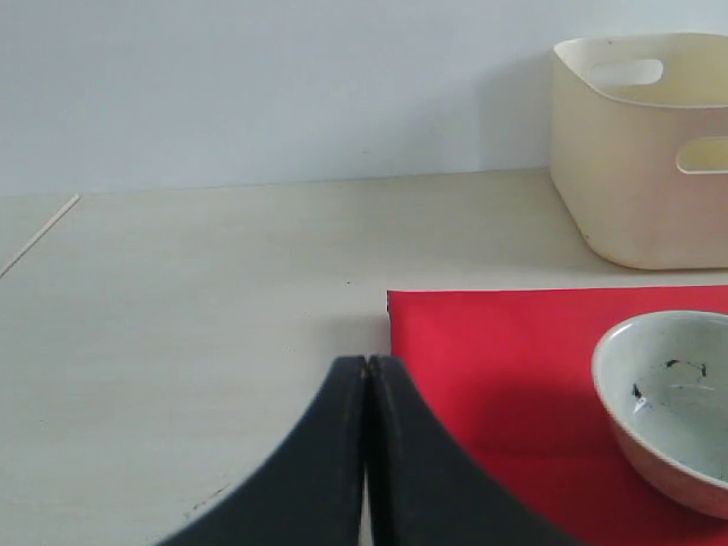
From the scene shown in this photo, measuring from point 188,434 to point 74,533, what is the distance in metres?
0.08

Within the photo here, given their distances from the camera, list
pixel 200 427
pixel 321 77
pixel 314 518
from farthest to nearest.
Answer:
1. pixel 321 77
2. pixel 200 427
3. pixel 314 518

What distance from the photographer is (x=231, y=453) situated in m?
0.37

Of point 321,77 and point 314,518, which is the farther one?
point 321,77

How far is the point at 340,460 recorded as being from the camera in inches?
3.13

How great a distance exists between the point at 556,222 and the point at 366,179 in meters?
0.23

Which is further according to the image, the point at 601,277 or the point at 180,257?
the point at 180,257

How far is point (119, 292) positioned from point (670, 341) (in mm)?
436

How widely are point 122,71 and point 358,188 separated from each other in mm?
290

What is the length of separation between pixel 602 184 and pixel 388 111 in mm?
264

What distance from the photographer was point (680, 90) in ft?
2.04

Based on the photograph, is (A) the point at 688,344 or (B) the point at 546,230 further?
(B) the point at 546,230

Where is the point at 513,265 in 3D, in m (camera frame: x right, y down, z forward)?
(0.133, -0.007, 0.514)

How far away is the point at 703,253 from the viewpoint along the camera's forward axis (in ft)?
1.56

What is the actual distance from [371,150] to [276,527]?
639 millimetres

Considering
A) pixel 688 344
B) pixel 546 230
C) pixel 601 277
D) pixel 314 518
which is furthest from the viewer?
pixel 546 230

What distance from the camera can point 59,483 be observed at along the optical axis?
0.36 meters

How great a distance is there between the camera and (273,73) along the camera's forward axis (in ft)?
2.08

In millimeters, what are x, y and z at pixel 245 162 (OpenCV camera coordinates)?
(-142, -132, 689)

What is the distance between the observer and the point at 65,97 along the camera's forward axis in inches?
25.69

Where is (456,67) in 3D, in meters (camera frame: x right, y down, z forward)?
(0.102, -0.225, 0.625)

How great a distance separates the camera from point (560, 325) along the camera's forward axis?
42.6 centimetres

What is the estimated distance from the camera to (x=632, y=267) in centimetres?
49.9
